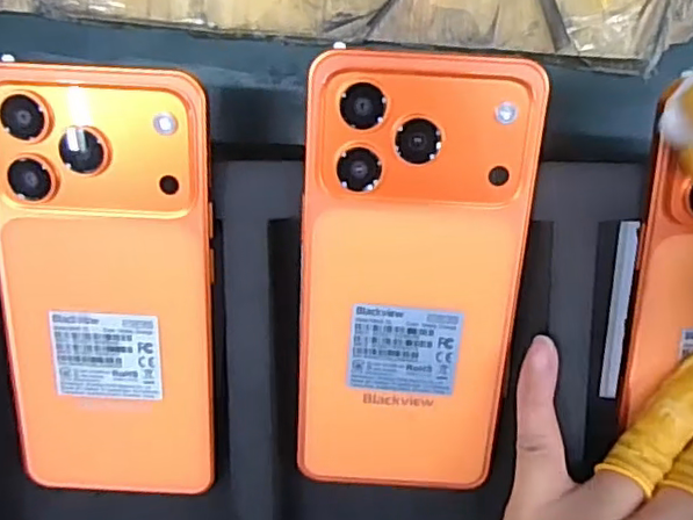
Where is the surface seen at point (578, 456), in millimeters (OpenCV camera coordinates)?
(86, 73, 250)

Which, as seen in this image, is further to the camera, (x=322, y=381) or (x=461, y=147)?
(x=322, y=381)

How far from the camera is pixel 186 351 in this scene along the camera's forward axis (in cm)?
24.4

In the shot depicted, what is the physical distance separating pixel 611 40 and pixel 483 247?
0.577ft

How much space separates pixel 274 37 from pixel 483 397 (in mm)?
211

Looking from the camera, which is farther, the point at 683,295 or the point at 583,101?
the point at 583,101

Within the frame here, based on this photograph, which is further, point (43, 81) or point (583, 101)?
point (583, 101)

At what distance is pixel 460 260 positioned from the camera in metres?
0.232

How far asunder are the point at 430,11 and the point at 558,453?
0.223 m

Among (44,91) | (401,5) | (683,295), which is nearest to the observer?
(44,91)

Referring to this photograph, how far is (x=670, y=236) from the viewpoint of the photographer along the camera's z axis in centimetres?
23.0

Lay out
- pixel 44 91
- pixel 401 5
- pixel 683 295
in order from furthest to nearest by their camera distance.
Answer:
pixel 401 5
pixel 683 295
pixel 44 91

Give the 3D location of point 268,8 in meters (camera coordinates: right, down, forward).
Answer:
(-0.040, -0.129, 0.343)

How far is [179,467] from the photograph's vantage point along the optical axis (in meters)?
0.262

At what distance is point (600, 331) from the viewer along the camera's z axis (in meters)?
0.266

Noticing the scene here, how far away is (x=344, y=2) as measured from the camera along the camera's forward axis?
341 mm

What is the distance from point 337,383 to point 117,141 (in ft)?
0.377

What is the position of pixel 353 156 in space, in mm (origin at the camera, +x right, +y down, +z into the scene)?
(2, -34, 217)

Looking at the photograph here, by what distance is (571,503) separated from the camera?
0.232 meters

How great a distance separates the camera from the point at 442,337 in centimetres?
24.2

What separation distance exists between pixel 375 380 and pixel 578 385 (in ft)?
0.246

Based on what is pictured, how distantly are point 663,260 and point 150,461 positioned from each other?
20.6cm

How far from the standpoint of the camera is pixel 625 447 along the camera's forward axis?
239 millimetres
